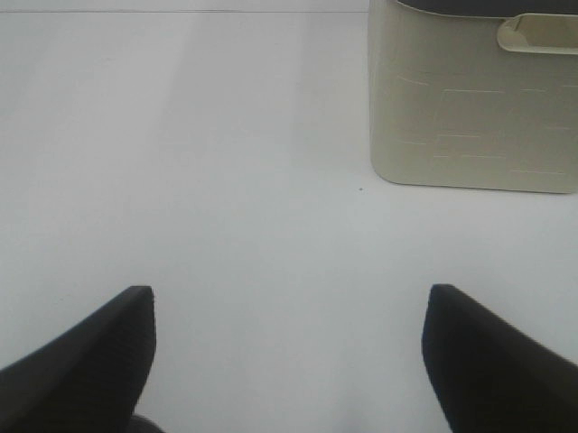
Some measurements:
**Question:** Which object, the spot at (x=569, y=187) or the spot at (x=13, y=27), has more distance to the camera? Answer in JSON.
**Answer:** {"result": "spot at (x=13, y=27)"}

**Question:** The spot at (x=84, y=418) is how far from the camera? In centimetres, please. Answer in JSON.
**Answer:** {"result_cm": 8.2}

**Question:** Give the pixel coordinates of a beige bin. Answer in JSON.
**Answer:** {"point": [474, 99]}

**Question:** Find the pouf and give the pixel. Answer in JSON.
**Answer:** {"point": null}

